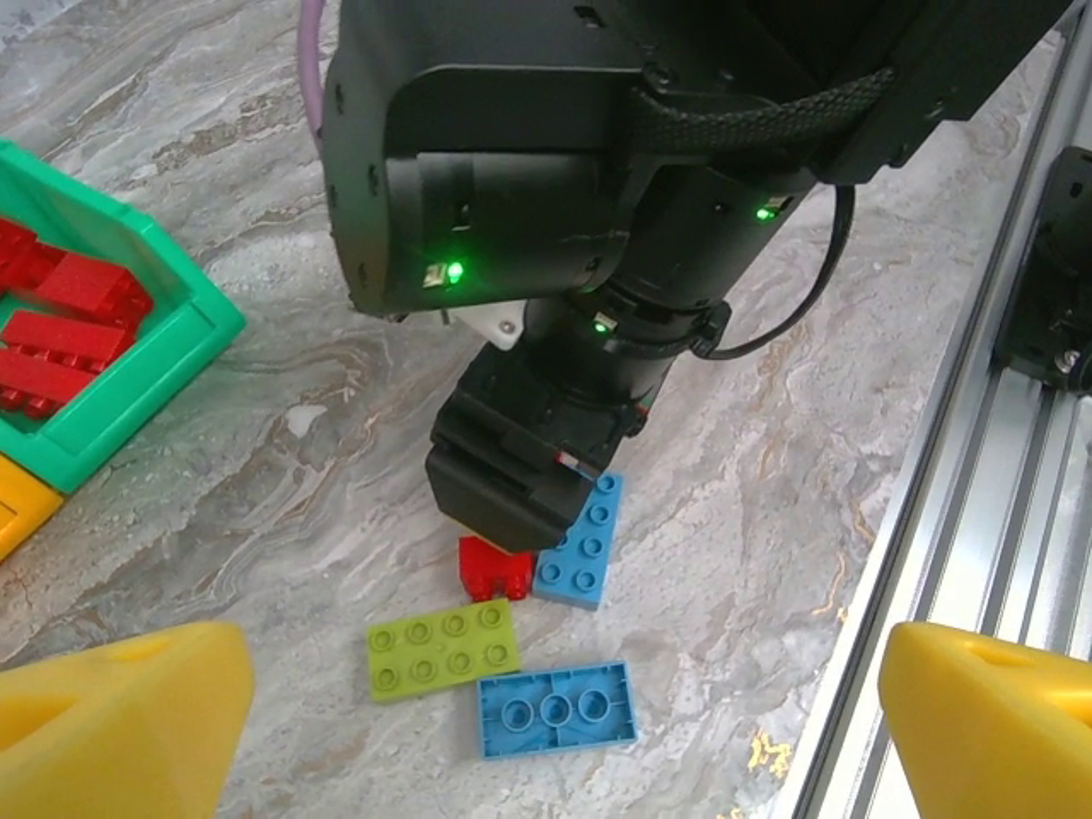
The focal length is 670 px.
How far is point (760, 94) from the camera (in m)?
0.14
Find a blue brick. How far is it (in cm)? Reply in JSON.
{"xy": [555, 707], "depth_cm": 27.9}
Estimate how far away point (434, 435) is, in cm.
24.7
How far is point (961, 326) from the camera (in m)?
0.40
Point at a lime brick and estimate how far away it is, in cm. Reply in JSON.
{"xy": [446, 649], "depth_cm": 29.0}
